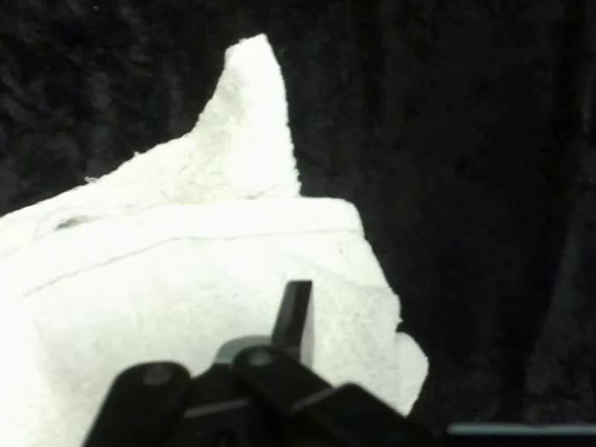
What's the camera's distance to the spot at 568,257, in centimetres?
Somewhere near 23.8 centimetres.
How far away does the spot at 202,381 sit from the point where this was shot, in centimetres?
Around 11.7 centimetres.
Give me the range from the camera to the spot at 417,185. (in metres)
About 0.238 metres.
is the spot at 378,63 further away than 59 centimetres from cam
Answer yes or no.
No
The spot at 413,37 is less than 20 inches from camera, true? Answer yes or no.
Yes
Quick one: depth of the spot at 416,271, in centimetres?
Roughly 23.4 centimetres.
